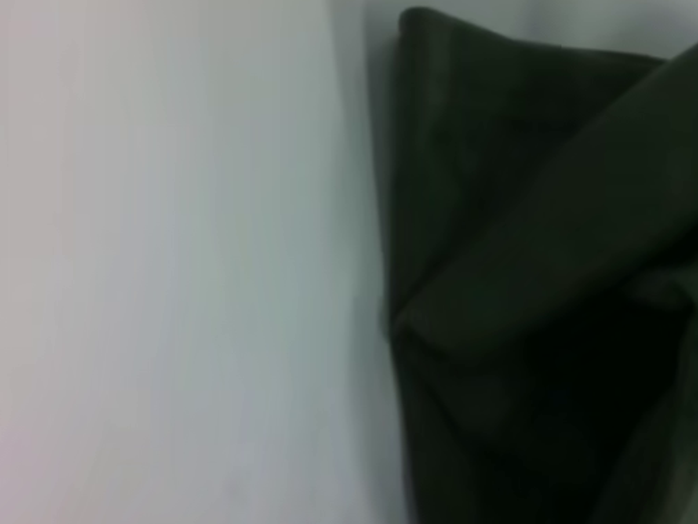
**How far apart are point (x=79, y=426) and point (x=28, y=83) in real space, point to point (meters)? A rough figure will do. Digits only.**
0.06

**So how far away from us is point (x=79, y=426) in this picture (meters)? A rough figure will do. Digits only.**
0.14

**Which is the closer of the two, point (x=571, y=82) or point (x=334, y=512)?**
point (x=334, y=512)

**Nearer to camera: point (x=628, y=144), or point (x=134, y=117)?**
point (x=134, y=117)

**i need the depth for point (x=28, y=83)
Report lengths in meters. A rough figure will do. Digits only.**
0.14

**Give the depth of point (x=44, y=390) relative to the camera. Report lengths in meters. A rough figure will do. Digits only.**
0.14

**Point (x=571, y=82) and point (x=628, y=144): distance (meters)? A rough figure will do. Digits only.**
0.04

